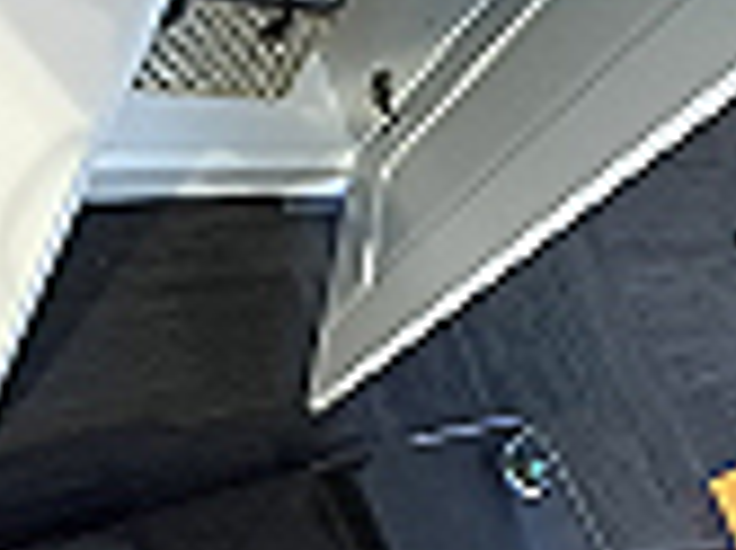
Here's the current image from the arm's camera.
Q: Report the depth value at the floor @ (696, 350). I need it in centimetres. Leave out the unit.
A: 147.5
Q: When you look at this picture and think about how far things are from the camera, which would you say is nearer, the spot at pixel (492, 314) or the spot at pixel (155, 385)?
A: spot at pixel (155, 385)
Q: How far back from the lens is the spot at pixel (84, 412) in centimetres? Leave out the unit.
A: 87.5
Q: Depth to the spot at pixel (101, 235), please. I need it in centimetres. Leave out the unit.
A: 99.3
